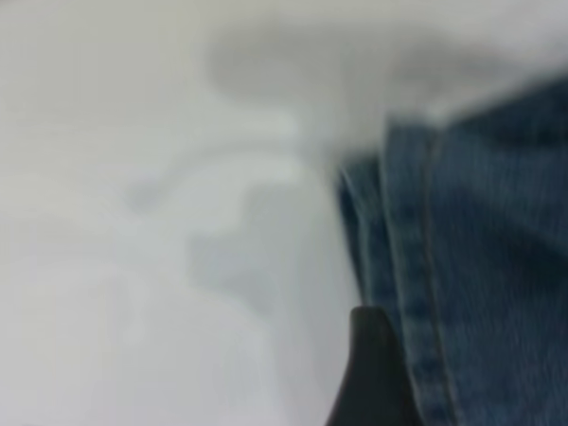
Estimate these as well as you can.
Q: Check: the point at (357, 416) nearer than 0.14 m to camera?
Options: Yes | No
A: Yes
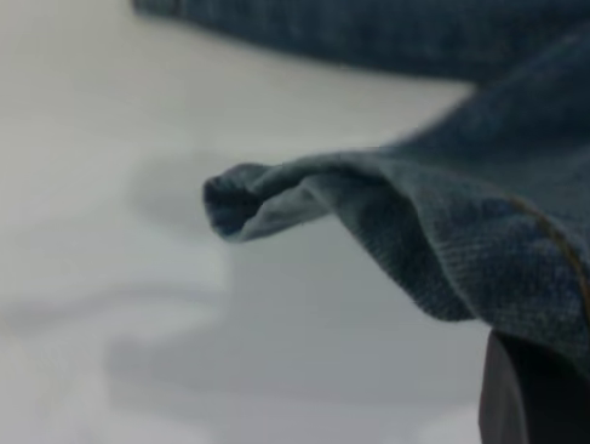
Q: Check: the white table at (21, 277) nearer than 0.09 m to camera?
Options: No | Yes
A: No
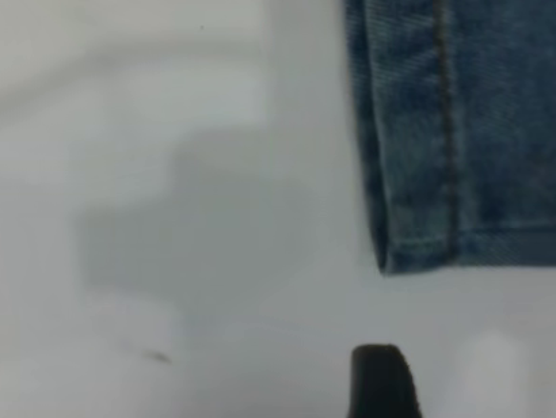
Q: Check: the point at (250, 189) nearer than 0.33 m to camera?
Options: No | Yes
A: Yes
